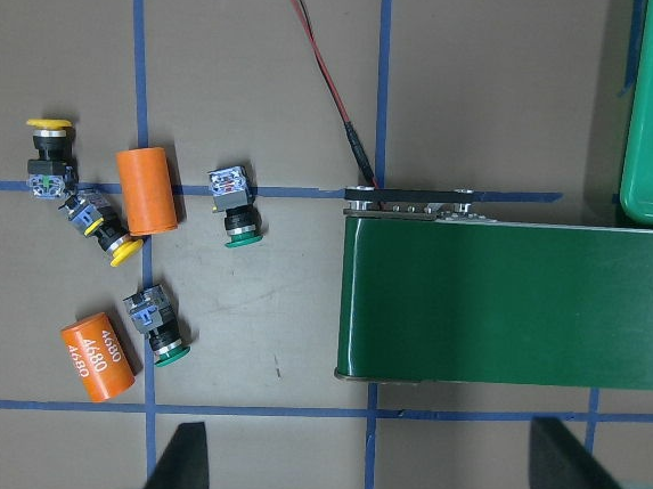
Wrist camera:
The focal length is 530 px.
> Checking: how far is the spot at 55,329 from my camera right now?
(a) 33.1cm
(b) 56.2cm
(b) 56.2cm
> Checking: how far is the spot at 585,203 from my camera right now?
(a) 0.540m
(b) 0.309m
(a) 0.540m
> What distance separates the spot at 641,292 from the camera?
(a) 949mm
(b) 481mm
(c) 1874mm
(b) 481mm
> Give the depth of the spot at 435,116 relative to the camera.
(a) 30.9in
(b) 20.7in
(b) 20.7in
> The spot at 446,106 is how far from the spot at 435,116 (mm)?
14mm
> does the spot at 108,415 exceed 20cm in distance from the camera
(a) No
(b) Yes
(b) Yes
